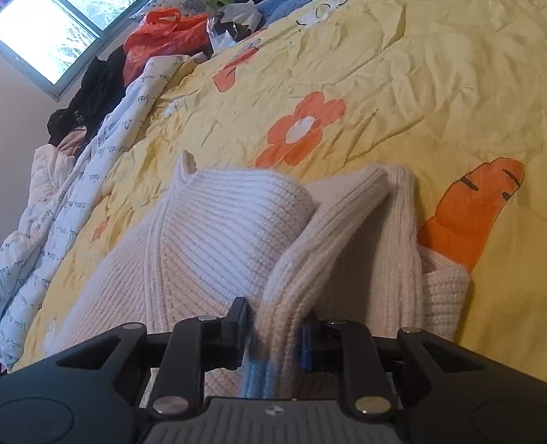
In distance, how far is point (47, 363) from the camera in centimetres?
6.0

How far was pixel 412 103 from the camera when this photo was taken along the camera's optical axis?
0.234m

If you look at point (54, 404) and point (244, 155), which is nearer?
point (54, 404)

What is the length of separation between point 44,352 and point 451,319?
625mm

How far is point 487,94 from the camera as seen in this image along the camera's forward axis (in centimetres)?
18.7

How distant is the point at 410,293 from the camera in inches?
4.76

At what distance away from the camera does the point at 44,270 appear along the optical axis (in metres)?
0.664

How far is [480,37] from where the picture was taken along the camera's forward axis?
215 millimetres

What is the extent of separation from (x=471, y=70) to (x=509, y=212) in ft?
0.423

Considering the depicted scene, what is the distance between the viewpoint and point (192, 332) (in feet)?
0.284

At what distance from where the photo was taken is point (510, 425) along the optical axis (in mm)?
44

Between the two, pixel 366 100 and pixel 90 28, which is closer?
pixel 366 100

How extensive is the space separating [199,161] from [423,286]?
0.359 m

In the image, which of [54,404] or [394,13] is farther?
[394,13]

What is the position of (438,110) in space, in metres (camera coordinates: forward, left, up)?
(0.213, -0.116, 0.078)

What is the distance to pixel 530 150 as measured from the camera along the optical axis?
14.7 centimetres

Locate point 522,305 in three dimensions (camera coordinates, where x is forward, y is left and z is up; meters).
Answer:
(0.116, -0.107, -0.036)

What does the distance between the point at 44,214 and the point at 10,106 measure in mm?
1582

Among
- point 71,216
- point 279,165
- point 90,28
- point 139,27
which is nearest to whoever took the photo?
point 279,165

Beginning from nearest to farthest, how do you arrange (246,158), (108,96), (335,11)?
(246,158) < (335,11) < (108,96)

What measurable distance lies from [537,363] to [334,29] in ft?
1.382

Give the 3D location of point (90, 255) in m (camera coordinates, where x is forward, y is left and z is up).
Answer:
(0.534, 0.316, -0.057)

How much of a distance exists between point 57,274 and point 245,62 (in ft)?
1.858
